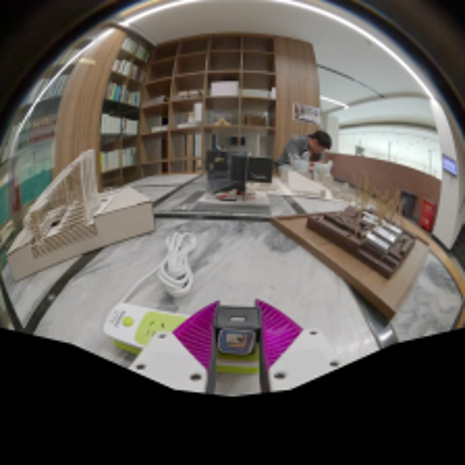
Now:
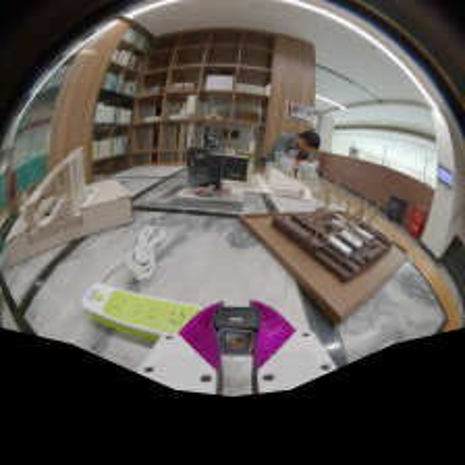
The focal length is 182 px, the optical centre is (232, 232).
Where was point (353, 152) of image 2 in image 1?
[360, 150]
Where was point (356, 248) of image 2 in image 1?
[391, 243]
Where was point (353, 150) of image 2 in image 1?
[359, 148]
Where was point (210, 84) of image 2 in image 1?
[215, 90]
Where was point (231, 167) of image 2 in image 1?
[256, 168]
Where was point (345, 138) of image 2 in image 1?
[350, 136]
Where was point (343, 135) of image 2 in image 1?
[348, 134]
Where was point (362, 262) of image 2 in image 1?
[398, 257]
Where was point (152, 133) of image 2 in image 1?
[160, 144]
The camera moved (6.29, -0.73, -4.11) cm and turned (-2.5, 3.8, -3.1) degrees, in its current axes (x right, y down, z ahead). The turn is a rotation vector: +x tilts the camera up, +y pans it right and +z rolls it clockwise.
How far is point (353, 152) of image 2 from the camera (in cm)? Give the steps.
Match in image 1: (360, 150)
Lens distortion: too large to triangulate
Depth ≈ 539.6 cm
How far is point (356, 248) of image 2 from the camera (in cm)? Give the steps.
Match in image 1: (391, 243)
Lens distortion: too large to triangulate
Depth ≈ 40.9 cm
